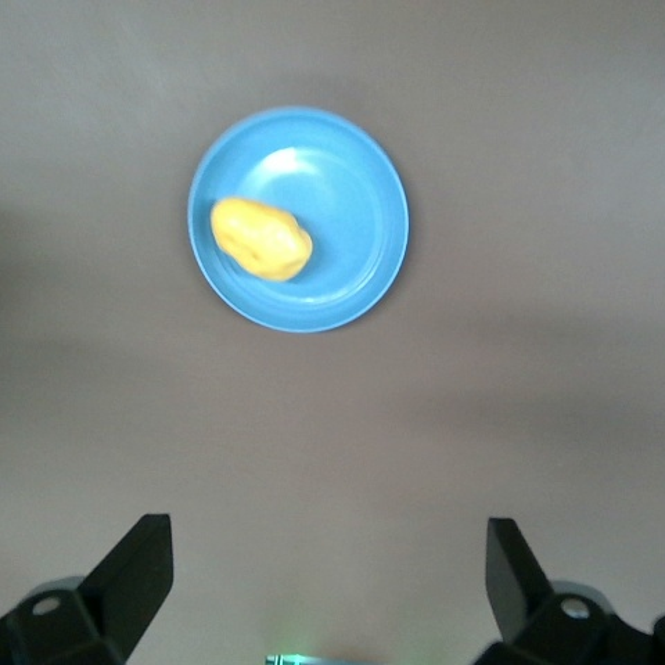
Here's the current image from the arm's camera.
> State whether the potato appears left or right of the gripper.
left
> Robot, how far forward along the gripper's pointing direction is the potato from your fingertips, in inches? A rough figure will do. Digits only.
12
